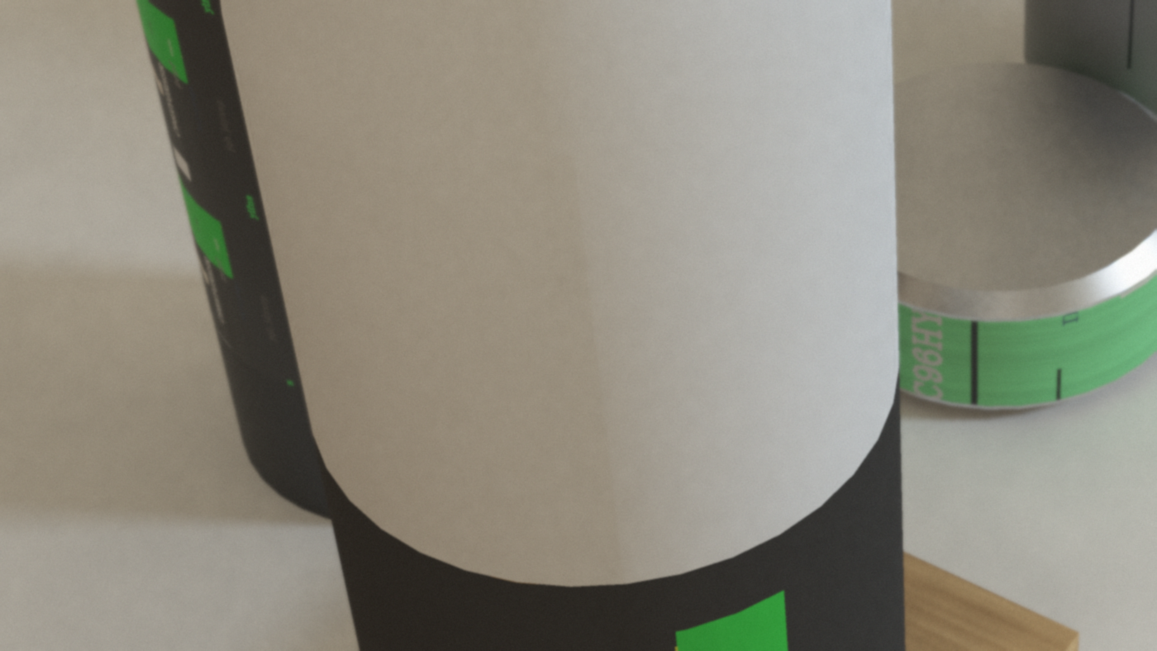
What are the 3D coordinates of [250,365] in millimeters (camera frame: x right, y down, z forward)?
(-68, 8, 613)

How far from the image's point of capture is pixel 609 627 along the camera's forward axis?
1.353ft

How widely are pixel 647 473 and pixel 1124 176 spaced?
27.5 cm

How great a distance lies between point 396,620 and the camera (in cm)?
43.2

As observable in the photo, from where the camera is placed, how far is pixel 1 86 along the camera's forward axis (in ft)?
2.482

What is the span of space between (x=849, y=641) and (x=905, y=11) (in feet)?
1.096

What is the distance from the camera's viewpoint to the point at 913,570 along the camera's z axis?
56.6 cm

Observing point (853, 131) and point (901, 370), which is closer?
point (853, 131)

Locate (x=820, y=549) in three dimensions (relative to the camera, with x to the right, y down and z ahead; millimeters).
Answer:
(34, 32, 419)

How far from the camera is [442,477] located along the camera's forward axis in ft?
1.309

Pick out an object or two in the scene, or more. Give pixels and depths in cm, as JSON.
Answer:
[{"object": "can", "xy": [1022, 235], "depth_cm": 62.9}]

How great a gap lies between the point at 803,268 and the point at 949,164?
27.2 cm

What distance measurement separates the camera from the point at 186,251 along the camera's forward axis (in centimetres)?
70.3

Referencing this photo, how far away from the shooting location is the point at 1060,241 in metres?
0.626

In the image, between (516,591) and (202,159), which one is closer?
(516,591)

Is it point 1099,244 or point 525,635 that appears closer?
point 525,635

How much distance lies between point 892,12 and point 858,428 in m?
0.347

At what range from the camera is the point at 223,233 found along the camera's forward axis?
0.587 meters
